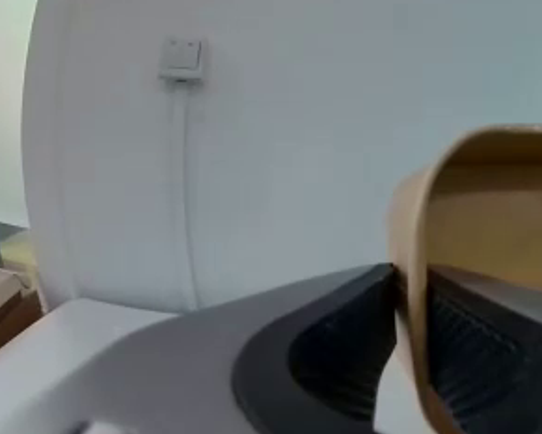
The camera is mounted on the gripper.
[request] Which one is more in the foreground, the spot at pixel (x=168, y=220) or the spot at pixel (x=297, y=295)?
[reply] the spot at pixel (x=297, y=295)
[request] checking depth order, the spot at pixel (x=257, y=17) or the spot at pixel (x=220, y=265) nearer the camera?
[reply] the spot at pixel (x=257, y=17)
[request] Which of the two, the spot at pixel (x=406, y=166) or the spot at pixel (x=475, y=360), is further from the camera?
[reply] the spot at pixel (x=406, y=166)
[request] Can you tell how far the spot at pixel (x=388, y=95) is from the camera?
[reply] about 51.0 centimeters
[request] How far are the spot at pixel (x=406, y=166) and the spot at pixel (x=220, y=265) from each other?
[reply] about 44.3 centimeters
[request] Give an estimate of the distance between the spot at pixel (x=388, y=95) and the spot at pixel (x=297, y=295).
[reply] about 54.6 centimeters
